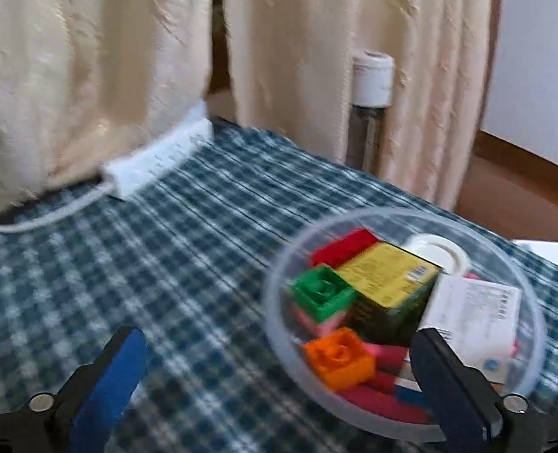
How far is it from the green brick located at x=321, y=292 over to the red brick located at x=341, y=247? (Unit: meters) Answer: 0.066 meters.
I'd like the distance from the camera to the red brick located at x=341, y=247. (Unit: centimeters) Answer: 29.9 centimeters.
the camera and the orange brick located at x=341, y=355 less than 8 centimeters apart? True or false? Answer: False.
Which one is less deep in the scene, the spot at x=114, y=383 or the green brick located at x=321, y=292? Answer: The spot at x=114, y=383.
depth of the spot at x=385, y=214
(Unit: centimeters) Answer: 32.9 centimeters.
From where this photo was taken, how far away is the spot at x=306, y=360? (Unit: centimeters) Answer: 20.4 centimeters.
